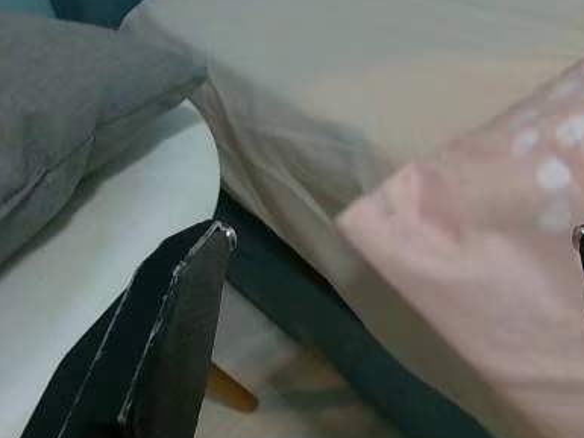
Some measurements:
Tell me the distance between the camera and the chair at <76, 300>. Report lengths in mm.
Roughly 374 millimetres
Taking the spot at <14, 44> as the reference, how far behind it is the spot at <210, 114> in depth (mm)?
Roughly 235 millimetres
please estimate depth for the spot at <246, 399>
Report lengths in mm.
Roughly 793 millimetres
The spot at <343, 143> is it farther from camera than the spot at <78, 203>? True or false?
True
